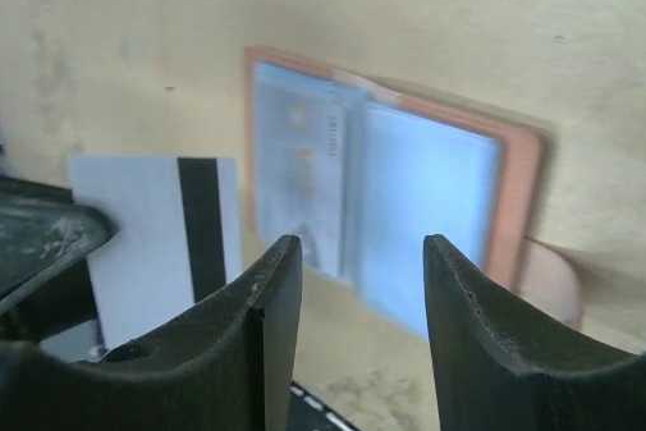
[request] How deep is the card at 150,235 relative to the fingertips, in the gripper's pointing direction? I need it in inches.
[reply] ~0.9 in.
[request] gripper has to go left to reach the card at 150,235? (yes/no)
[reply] Yes.
